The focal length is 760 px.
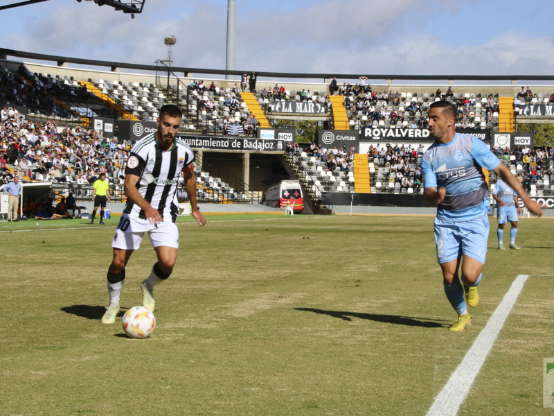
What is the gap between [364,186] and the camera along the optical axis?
2315 inches

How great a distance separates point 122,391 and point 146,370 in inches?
24.7

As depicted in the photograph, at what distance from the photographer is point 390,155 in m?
60.8

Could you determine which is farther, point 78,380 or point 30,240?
point 30,240

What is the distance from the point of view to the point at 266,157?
2603 inches

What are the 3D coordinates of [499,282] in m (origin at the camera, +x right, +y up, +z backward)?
(3.55, -1.19, -12.04)

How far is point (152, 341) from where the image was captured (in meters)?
6.70

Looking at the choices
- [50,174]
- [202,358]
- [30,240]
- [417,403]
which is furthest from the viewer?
[50,174]

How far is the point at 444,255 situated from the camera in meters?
7.56

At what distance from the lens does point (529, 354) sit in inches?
245

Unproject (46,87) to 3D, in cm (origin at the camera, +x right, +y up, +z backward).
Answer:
(-1685, 879, -5522)

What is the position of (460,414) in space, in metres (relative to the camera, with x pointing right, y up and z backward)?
(1.08, -1.21, -4.45)

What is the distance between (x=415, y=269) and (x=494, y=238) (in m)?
12.0

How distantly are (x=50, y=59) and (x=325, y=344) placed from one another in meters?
58.8

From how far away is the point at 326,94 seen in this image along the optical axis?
2774 inches

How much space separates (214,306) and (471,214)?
3.21 m

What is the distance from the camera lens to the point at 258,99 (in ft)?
224

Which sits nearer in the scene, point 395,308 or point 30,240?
point 395,308

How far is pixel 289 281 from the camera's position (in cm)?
1189

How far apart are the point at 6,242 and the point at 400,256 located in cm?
980

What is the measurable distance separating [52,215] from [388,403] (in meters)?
30.4

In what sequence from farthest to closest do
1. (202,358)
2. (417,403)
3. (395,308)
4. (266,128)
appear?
1. (266,128)
2. (395,308)
3. (202,358)
4. (417,403)

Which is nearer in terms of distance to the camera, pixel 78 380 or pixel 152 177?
pixel 78 380
